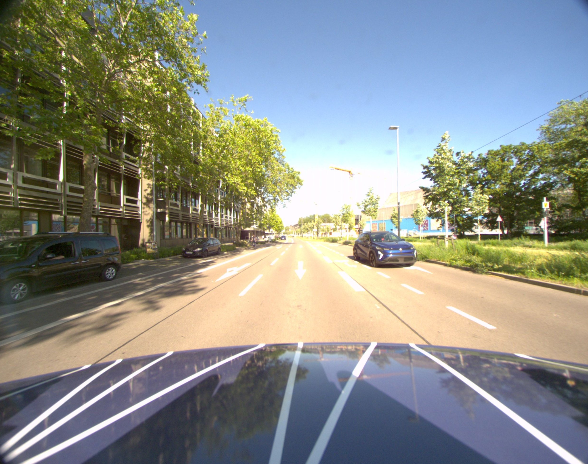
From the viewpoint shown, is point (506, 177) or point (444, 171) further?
point (506, 177)

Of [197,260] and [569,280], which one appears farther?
[197,260]

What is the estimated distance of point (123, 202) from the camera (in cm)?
2044

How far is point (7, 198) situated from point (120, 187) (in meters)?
7.33

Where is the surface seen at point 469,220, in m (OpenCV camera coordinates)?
(31.89, -2.01, 38.31)

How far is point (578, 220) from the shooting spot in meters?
29.8

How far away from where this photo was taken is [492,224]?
38037 mm

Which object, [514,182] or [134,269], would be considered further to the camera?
[514,182]

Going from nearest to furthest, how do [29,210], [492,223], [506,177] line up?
[29,210], [506,177], [492,223]

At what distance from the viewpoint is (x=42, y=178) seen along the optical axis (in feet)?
50.5

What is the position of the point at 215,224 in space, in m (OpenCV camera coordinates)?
(-12.71, -1.15, 35.60)

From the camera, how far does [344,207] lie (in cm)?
3173

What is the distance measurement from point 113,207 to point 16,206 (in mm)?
6485

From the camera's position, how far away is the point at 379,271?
8985 mm

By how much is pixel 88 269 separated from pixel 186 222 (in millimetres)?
22698

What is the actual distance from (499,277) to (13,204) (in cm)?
2316

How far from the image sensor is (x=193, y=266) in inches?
512

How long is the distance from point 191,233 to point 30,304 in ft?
81.8

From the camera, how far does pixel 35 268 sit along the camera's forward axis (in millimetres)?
6139

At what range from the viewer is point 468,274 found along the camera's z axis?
24.5ft

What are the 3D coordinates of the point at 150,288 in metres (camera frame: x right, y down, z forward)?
(-4.92, 1.97, 7.63)

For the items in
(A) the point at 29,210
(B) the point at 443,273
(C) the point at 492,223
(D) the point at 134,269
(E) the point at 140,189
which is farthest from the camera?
(C) the point at 492,223

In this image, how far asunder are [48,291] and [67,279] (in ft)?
1.80
